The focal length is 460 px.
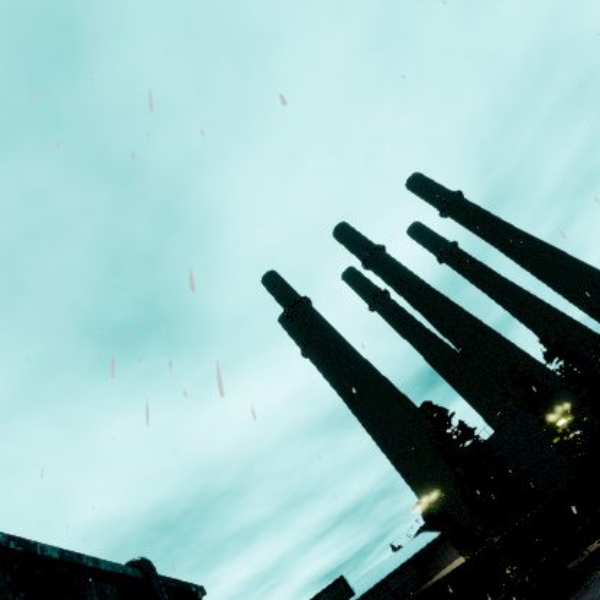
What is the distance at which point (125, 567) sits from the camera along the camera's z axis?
28609 millimetres

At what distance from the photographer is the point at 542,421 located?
48.4 meters

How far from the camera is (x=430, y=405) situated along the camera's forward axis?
175 feet

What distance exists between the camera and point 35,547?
69.9 feet

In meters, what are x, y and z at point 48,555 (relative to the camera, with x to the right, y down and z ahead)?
(-13.10, 13.29, 21.84)

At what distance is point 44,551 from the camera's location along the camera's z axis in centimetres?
2174

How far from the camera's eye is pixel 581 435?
153ft

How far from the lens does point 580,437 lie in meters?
46.3

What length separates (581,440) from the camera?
45.9 metres

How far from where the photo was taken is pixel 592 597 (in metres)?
22.4
